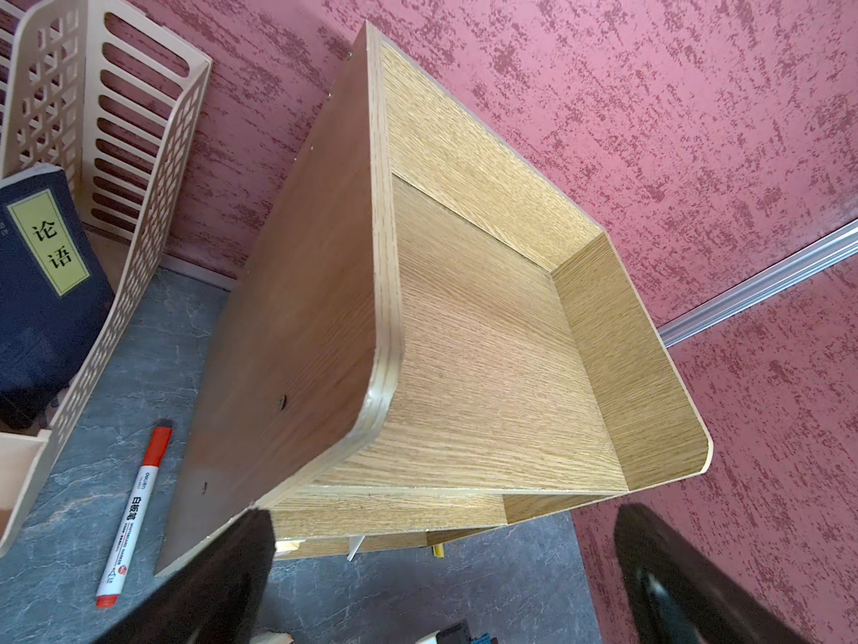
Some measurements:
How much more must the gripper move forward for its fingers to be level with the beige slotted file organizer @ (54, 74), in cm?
Around 26.0 cm
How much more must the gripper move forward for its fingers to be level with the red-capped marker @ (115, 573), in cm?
Around 12.4 cm
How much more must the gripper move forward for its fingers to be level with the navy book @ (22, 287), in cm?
Around 21.2 cm
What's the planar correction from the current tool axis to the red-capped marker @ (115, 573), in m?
Left by 0.288 m, then down by 0.238 m
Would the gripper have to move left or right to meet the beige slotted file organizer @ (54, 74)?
Left
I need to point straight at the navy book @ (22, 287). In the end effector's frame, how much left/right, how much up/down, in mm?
Left by 346 mm, then down by 23 mm
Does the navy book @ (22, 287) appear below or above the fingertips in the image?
Above
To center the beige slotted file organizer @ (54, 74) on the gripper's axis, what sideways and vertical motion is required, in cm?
Left by 29.6 cm, then up by 12.0 cm
